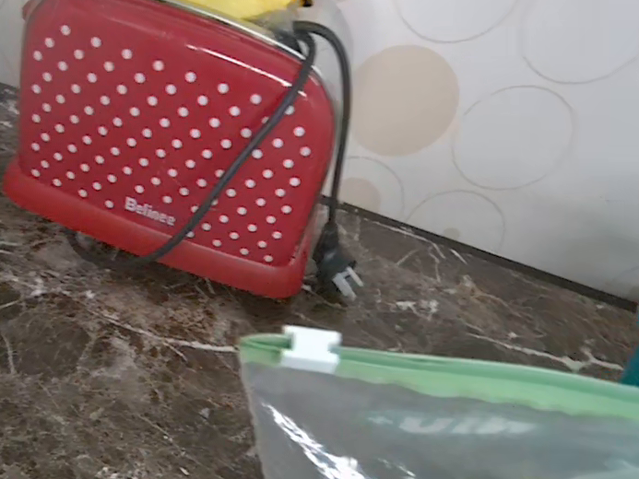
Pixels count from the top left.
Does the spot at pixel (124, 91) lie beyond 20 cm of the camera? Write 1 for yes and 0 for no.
1
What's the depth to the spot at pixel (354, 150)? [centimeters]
Roughly 68.4 cm
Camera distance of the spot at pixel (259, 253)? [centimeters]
Roughly 52.5 cm
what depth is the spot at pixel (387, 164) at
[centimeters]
Roughly 69.1 cm
